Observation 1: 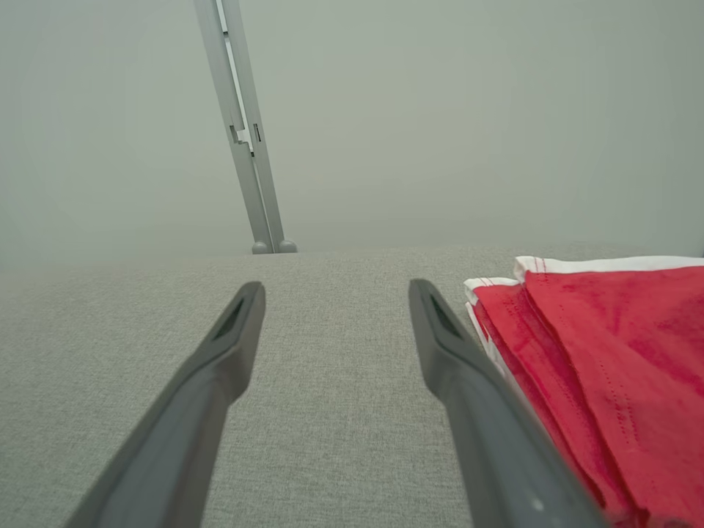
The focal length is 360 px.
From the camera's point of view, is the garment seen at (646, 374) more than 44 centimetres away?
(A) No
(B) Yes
(A) No
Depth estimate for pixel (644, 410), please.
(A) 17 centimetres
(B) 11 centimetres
(A) 17 centimetres
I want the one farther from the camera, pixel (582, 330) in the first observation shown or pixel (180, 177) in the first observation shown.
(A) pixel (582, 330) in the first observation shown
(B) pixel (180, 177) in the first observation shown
(B) pixel (180, 177) in the first observation shown
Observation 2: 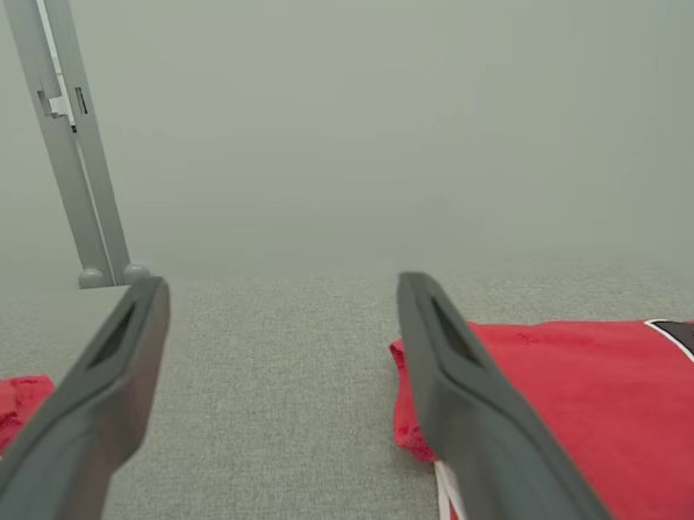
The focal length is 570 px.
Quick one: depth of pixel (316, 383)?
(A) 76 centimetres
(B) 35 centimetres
(B) 35 centimetres
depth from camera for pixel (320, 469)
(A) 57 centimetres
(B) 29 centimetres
(B) 29 centimetres
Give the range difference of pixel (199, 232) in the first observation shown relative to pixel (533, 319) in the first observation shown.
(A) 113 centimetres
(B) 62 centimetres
(B) 62 centimetres
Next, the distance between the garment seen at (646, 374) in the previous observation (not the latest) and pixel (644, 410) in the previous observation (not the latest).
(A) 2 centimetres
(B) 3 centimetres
(A) 2 centimetres
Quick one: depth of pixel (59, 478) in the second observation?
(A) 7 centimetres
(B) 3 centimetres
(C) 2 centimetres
(A) 7 centimetres
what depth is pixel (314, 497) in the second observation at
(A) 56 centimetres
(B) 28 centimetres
(B) 28 centimetres
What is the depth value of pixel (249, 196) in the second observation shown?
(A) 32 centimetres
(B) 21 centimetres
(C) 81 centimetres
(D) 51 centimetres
(C) 81 centimetres
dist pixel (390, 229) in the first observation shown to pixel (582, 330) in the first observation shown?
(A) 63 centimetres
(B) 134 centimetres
(A) 63 centimetres
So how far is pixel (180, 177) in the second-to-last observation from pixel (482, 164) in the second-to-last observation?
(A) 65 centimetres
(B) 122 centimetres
(A) 65 centimetres
